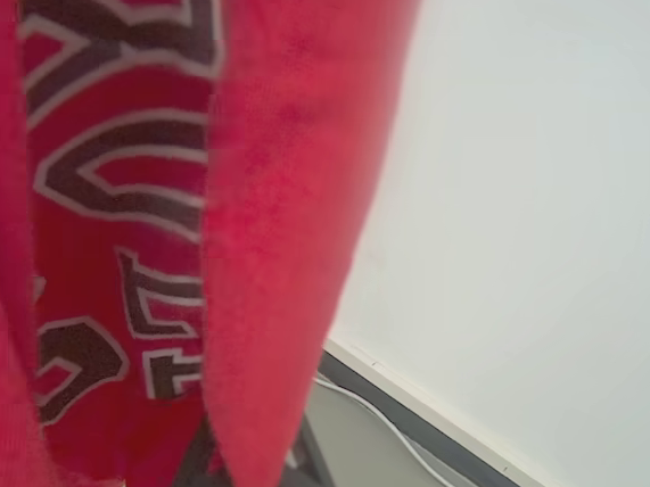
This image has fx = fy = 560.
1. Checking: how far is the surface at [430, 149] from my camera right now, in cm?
65.9
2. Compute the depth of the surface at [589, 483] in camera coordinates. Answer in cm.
63.2
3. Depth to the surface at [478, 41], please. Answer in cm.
59.7
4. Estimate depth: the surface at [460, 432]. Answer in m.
0.725
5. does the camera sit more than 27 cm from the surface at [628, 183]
Yes
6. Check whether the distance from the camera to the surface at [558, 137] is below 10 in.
No
